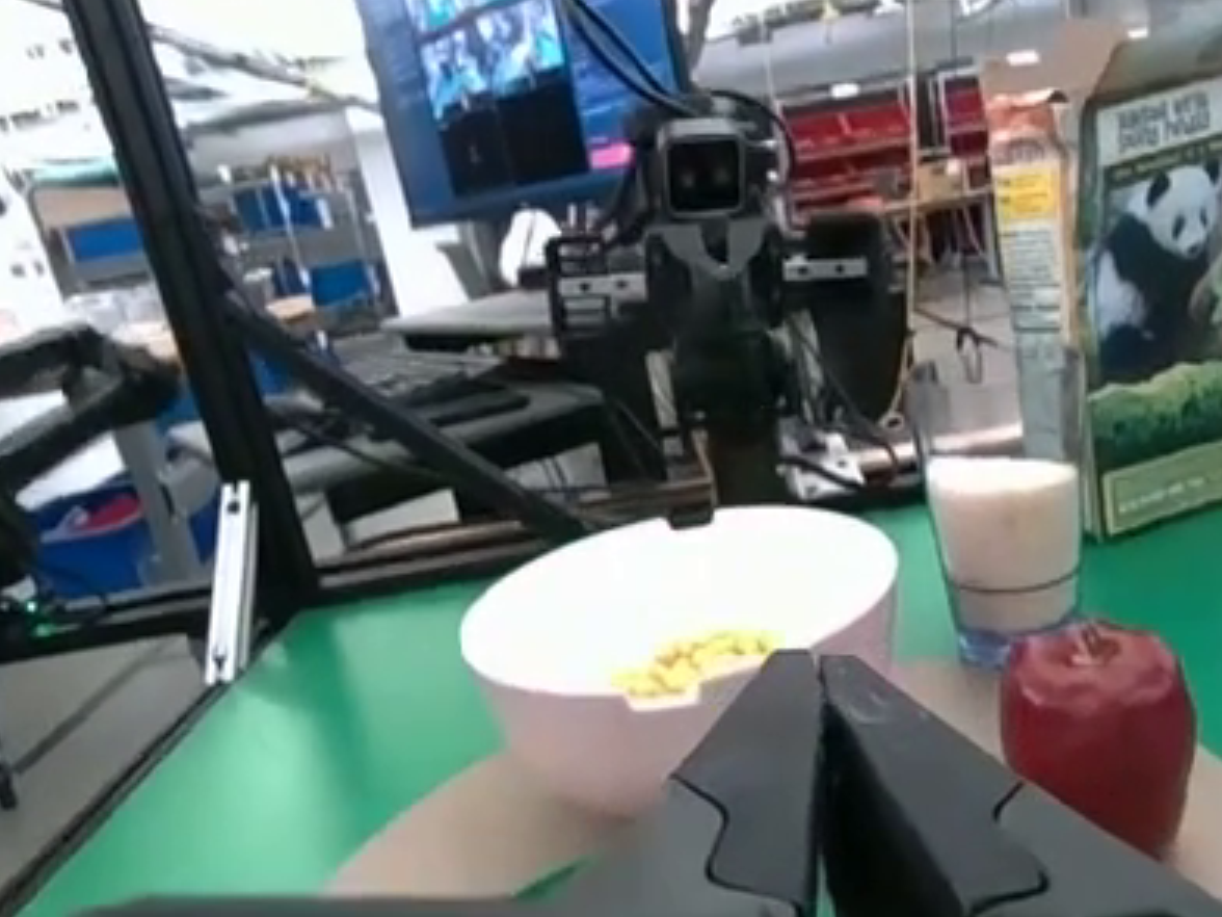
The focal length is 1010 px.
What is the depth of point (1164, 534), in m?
0.62
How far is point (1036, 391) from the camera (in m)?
0.61
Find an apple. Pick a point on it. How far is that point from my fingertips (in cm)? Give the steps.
Where the fingertips would meet: pixel (820, 698), depth ≈ 10.9 cm
Apple: pixel (1095, 690), depth ≈ 32.5 cm
Ahead = object depth - fingertip depth = 32.5 - 10.9 = 21.6 cm
Right of the fingertips ≈ 11.0 cm
Down from the fingertips ≈ 3.5 cm
Total distance = √(ahead² + right² + down²) = √(21.6² + 11.0² + 3.5²) = 24.5 cm
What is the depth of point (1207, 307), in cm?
60.7
